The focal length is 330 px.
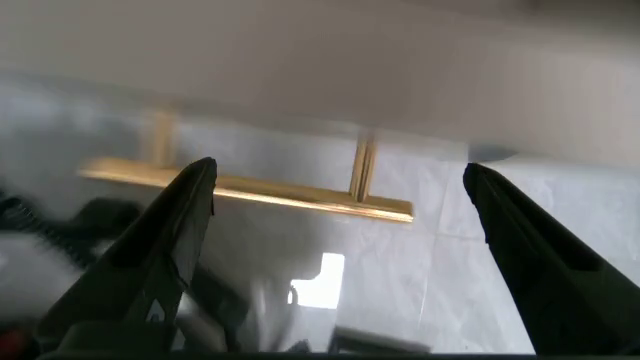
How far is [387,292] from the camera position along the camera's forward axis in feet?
2.007

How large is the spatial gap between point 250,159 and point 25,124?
381mm

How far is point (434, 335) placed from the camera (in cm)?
62.4

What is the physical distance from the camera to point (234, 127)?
57.5 cm

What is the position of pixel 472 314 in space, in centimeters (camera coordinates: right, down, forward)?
(29.7, 26.3, 62.5)

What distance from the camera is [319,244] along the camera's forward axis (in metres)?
0.597

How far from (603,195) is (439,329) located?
1.325 ft

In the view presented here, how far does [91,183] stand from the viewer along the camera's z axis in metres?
0.567

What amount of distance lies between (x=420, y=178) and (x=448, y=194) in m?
0.062

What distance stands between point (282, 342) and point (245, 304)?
0.334 feet

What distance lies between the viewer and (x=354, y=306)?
611mm

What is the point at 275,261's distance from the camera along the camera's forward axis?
23.55 inches

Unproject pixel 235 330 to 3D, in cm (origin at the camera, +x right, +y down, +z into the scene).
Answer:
(-15.4, 28.7, 61.1)

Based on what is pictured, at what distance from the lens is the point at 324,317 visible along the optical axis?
0.611 meters
